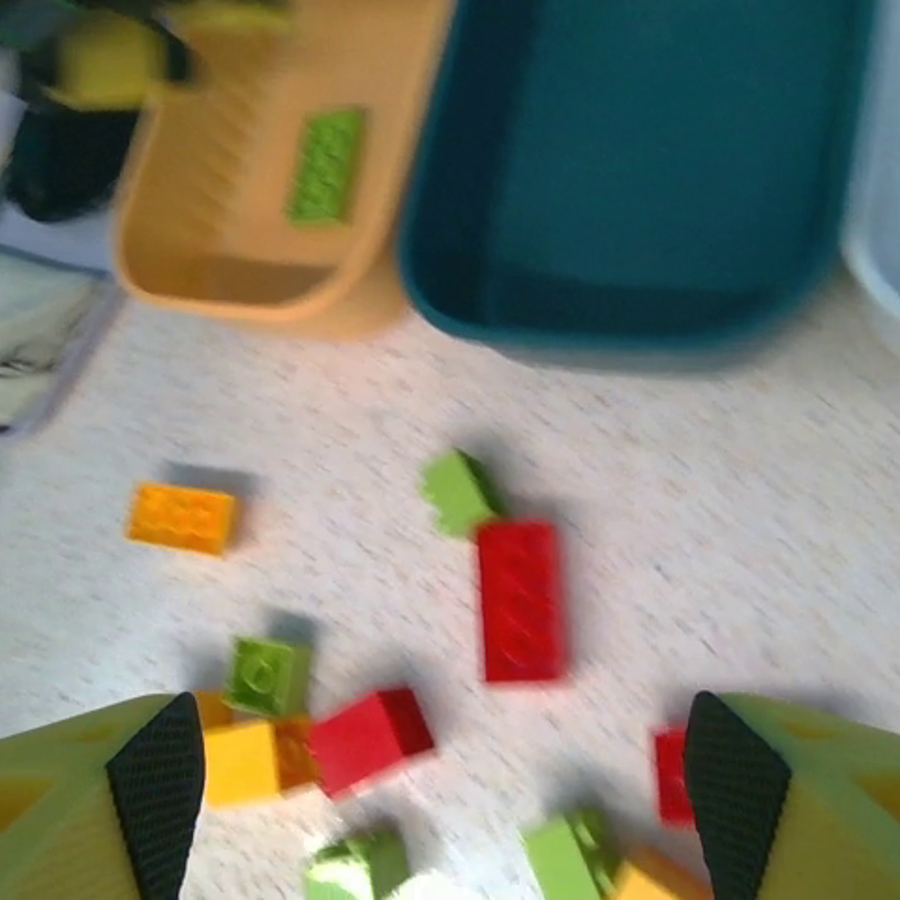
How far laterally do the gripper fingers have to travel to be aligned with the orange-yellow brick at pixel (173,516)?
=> 13.5 cm to the left, roughly.
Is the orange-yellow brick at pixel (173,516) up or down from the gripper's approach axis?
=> Go down.
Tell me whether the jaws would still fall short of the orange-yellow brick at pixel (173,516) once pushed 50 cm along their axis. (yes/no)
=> No
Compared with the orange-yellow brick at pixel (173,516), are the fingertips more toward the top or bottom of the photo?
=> The fingertips are closer to the bottom edge than the orange-yellow brick at pixel (173,516).
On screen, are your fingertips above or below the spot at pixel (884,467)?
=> The fingertips appear below the spot at pixel (884,467) in the image.
